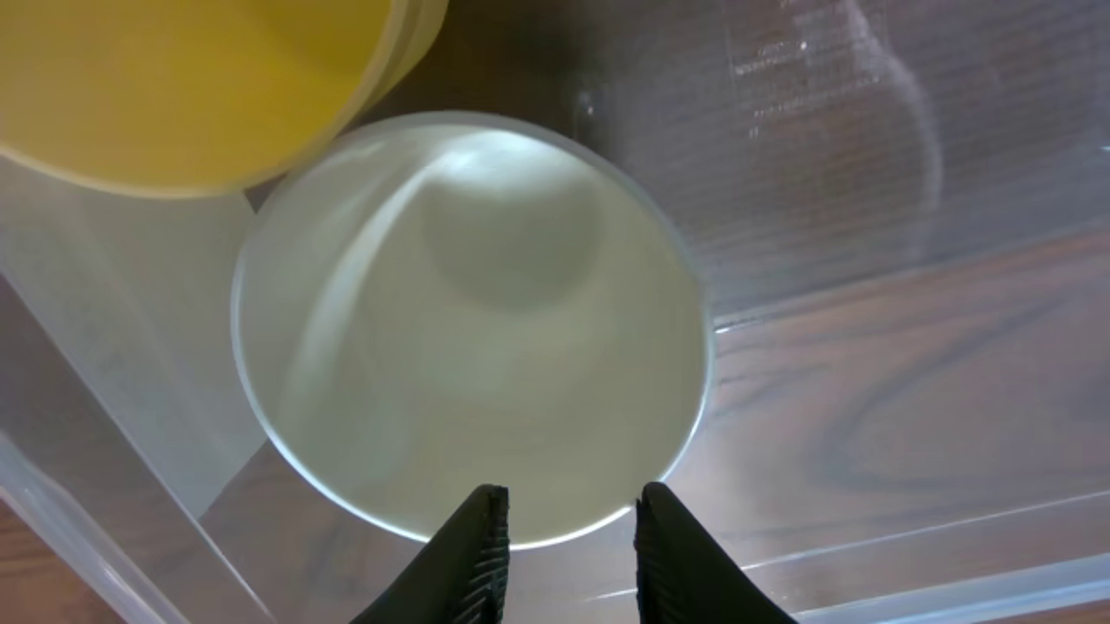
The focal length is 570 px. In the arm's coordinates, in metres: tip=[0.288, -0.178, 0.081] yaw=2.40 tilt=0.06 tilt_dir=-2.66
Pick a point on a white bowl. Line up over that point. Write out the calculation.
White bowl: pixel (472, 323)
Where the gripper would land: (551, 318)
Offset right in the image ~ -0.023 m
Offset up in the image ~ -0.001 m
Image right, in the arm's axes = (cos(yaw), sin(yaw)) = (cos(2.40), sin(2.40)) = (-0.737, 0.675)
Image up, in the arm's axes = (-sin(yaw), cos(yaw)) = (-0.675, -0.737)
Move = offset right * image right + offset up * image up = -0.023 * (-0.737, 0.675) + (-0.001) * (-0.675, -0.737) = (0.018, -0.015) m
Goal = tip + move = (0.288, -0.178) + (0.018, -0.015) = (0.306, -0.193) m
Length of the move = sqrt(0.018**2 + (-0.015)**2) = 0.023 m
Lined up before moving (within 0.02 m)? 0.023 >= 0.02, so no
